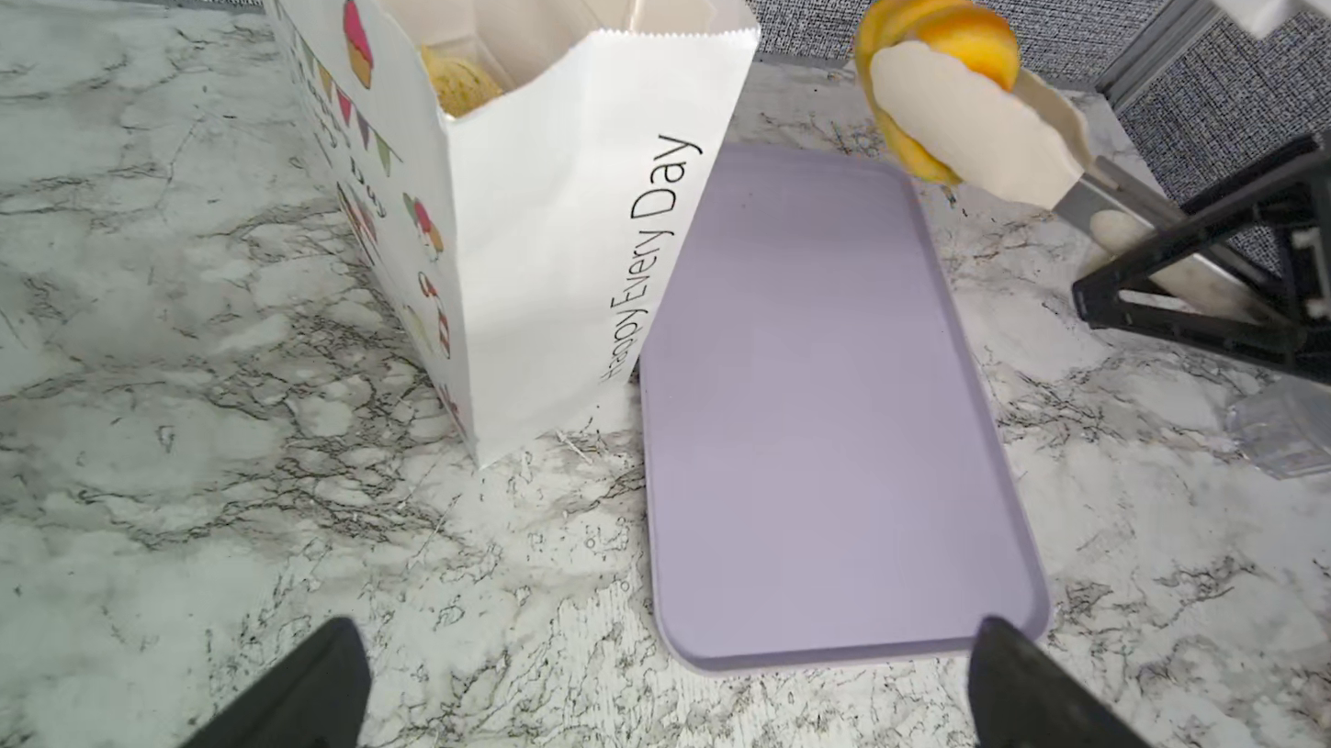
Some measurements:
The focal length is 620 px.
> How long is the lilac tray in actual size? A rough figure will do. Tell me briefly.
Taking its longest dimension, the lilac tray measures about 381 millimetres.
